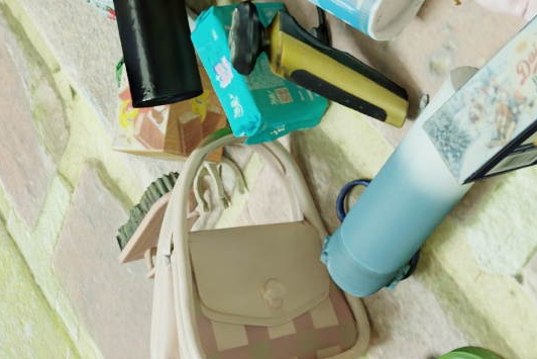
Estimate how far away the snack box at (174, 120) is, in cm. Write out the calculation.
Edge pixels: (114, 123), (227, 123)
Real size parallel to the image plane ~ 11.7 cm
Size in the image = 227 - 114 = 113 px
Focal length ~ 930 px
Distance = focal length * real size / size in the image = 930 * 11.7 / 113 = 96.3 cm
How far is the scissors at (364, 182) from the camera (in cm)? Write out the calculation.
Edge pixels: (422, 94), (408, 277)
Real size parallel to the image plane ~ 15.5 cm
Size in the image = sqrt((422 - 408)**2 + (277 - 94)**2) = 184 px
Distance = focal length * real size / size in the image = 930 * 15.5 / 184 = 78.3 cm
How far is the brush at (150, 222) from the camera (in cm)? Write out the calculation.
Edge pixels: (177, 178), (119, 253)
Real size parallel to the image plane ~ 10.7 cm
Size in the image = sqrt((177 - 119)**2 + (253 - 178)**2) = 95 px
Distance = focal length * real size / size in the image = 930 * 10.7 / 95 = 104.7 cm
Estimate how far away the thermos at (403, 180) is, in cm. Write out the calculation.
Edge pixels: (476, 68), (327, 270)
Real size parallel to the image plane ~ 19.7 cm
Size in the image = sqrt((476 - 327)**2 + (270 - 68)**2) = 251 px
Distance = focal length * real size / size in the image = 930 * 19.7 / 251 = 73.0 cm
